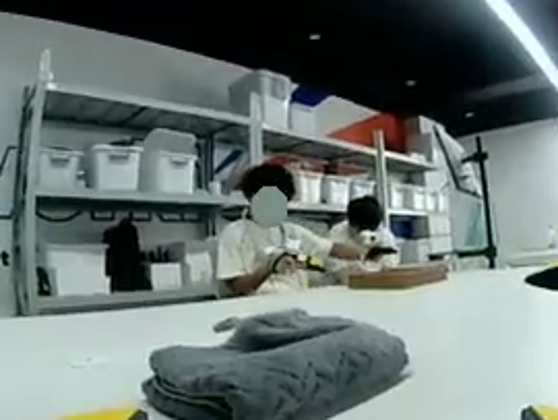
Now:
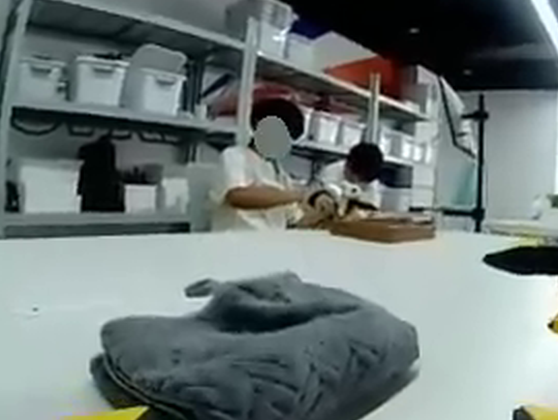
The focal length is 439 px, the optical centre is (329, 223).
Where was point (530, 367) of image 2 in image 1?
[546, 378]
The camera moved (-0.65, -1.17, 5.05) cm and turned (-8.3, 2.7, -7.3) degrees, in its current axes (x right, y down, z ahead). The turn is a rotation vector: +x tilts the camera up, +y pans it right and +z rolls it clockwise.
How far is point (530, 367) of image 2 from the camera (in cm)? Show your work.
In image 1: (546, 378)
Lens distortion: too large to triangulate
Depth ~ 38.3 cm
